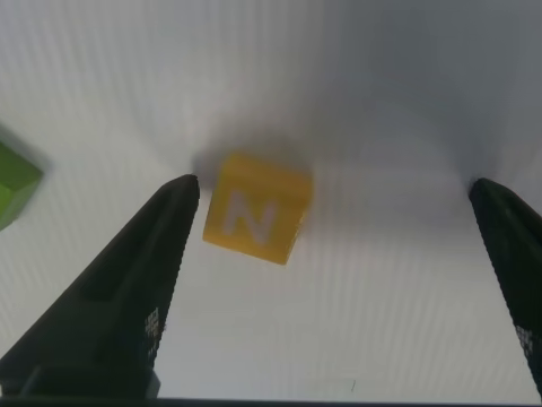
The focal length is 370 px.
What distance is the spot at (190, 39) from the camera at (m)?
About 0.109 meters.
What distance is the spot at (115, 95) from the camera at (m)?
About 0.121 meters.
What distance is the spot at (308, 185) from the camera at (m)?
About 0.118 meters.
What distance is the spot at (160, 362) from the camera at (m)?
About 0.182 meters.
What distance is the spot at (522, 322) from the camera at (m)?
About 0.090 meters.
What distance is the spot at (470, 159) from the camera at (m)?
About 0.113 meters.
